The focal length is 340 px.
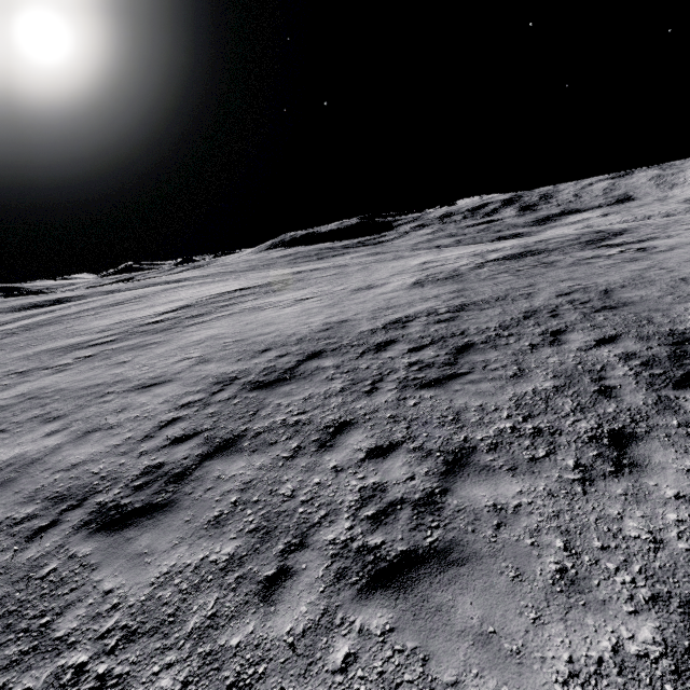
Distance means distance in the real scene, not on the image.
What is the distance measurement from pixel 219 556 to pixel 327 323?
9519 mm

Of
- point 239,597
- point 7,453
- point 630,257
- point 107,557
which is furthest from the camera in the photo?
point 630,257

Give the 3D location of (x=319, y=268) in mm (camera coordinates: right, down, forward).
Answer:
(-2749, -8248, 37438)

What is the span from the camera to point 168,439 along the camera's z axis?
7043mm

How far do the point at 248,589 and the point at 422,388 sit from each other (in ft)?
15.0

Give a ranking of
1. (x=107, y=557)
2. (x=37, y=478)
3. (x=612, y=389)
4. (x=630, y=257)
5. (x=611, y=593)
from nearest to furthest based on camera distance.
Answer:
(x=611, y=593) < (x=107, y=557) < (x=612, y=389) < (x=37, y=478) < (x=630, y=257)

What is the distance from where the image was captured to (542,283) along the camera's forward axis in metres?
13.1

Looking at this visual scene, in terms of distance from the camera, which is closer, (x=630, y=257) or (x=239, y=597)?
(x=239, y=597)

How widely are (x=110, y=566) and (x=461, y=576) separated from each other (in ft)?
13.9

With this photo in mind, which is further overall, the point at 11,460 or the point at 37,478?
the point at 11,460

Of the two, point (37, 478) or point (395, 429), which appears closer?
point (395, 429)

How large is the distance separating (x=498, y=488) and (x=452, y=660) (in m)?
2.00

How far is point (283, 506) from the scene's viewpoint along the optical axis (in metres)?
4.74

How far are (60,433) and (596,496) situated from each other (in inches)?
419

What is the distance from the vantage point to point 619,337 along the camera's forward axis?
7.52m

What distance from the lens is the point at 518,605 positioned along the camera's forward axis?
3100mm

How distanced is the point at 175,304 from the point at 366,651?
29.9 m

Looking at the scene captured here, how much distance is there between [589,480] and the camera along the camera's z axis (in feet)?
13.8

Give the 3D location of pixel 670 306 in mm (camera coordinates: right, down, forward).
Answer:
(8067, -950, 8562)

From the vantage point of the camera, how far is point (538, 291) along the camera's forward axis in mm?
12031

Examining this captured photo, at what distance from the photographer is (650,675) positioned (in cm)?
252

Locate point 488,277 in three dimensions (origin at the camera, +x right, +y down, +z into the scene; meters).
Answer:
(6.73, -3.15, 16.12)

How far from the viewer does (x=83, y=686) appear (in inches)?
124
